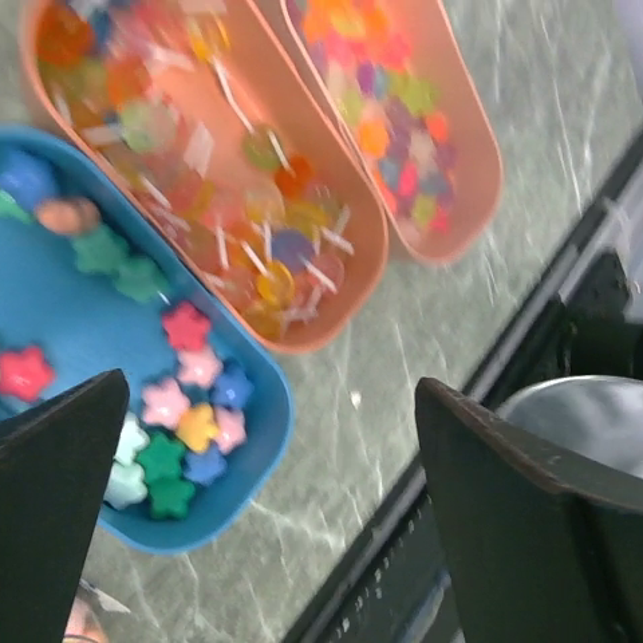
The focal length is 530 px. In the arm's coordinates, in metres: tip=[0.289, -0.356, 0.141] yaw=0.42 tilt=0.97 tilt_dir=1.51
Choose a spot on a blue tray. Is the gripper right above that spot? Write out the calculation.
Blue tray: pixel (27, 294)
Spot straight below the gripper: (135, 347)
Error right in the picture ≈ -0.047 m
Error up in the picture ≈ 0.025 m
Picture right, in the arm's axes = (cos(yaw), sin(yaw)) = (cos(0.42), sin(0.42)) = (0.913, 0.408)
Picture up, in the arm's axes = (-sin(yaw), cos(yaw)) = (-0.408, 0.913)
Move = error right × picture right + error up × picture up = -0.047 × (0.913, 0.408) + 0.025 × (-0.408, 0.913) = (-0.053, 0.004) m
Goal = tip + move = (0.289, -0.356) + (-0.053, 0.004) = (0.236, -0.352) m
Length of the move = √((-0.053)² + 0.004²) = 0.053 m
Lined up (within 0.02 m)? 0.053 ≥ 0.02, so no
